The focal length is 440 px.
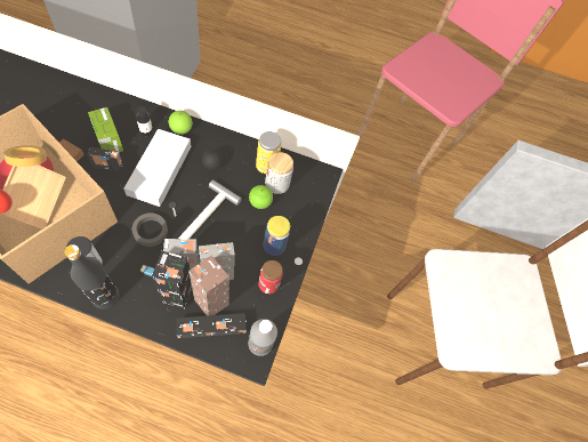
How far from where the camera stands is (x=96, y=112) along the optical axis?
4.583ft

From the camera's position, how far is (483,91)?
2112mm

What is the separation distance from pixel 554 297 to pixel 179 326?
6.060 feet

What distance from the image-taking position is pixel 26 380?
165.5cm

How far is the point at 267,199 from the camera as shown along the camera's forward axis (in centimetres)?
135.5

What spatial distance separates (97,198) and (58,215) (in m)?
0.226

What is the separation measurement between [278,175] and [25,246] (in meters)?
0.714

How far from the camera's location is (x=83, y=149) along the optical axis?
141.9 centimetres

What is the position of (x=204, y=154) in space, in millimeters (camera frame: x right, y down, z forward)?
(-285, -209, 1403)

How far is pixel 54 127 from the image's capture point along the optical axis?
4.737 feet

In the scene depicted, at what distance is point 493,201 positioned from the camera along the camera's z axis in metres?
2.127

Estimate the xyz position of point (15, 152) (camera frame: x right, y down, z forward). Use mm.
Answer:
(-817, -201, 1255)

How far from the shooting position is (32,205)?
1.244 metres

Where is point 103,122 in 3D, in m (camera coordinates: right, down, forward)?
(-0.604, -0.310, 1.381)

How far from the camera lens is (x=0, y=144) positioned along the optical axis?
1287 mm

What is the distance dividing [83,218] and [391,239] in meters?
1.473

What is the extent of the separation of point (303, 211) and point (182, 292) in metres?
0.486
